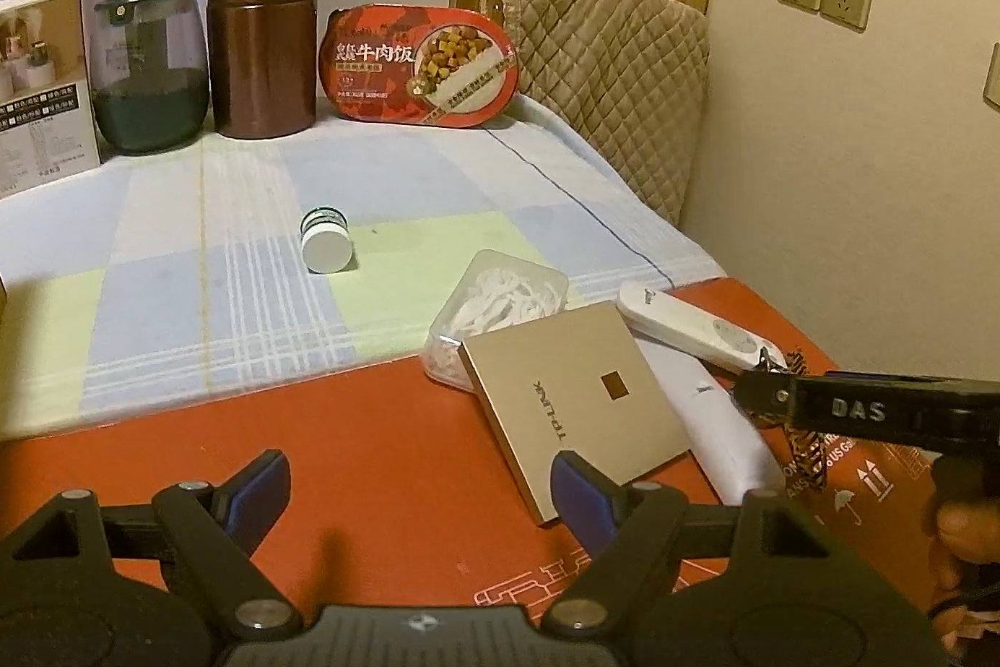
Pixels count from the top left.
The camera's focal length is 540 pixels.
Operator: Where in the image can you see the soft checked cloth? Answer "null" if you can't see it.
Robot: x=206, y=259
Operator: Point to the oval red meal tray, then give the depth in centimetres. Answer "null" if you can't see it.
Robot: x=422, y=66, 51.9 centimetres
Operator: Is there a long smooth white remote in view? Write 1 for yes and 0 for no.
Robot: 1
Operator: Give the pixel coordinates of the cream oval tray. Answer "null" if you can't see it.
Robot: null
